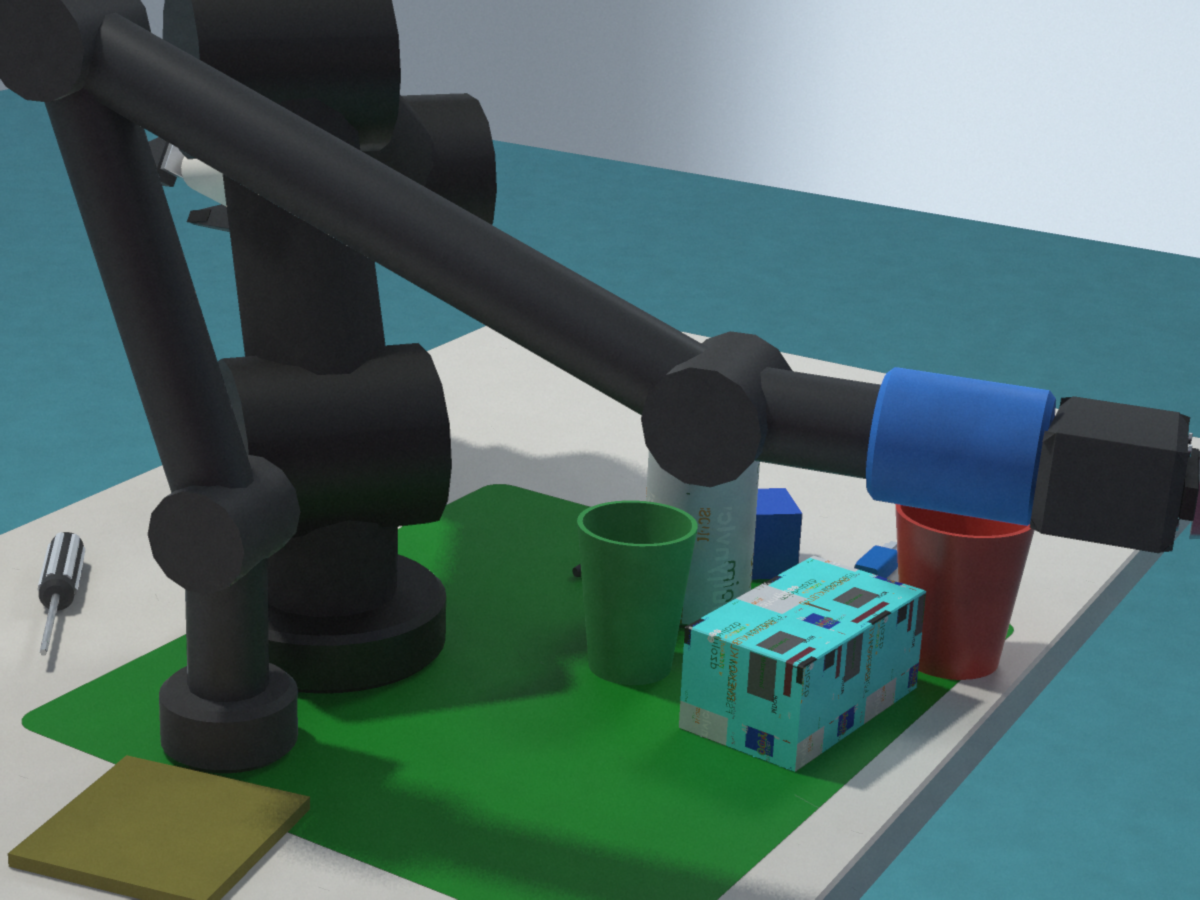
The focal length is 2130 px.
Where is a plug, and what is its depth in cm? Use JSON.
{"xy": [879, 560], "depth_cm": 134.7}
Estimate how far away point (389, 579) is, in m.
1.203
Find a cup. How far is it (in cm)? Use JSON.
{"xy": [634, 586], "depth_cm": 117.0}
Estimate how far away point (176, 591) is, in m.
1.292
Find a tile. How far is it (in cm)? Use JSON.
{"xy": [160, 832], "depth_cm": 101.5}
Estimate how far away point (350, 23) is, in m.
1.174
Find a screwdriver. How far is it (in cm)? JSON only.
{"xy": [59, 578], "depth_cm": 125.2}
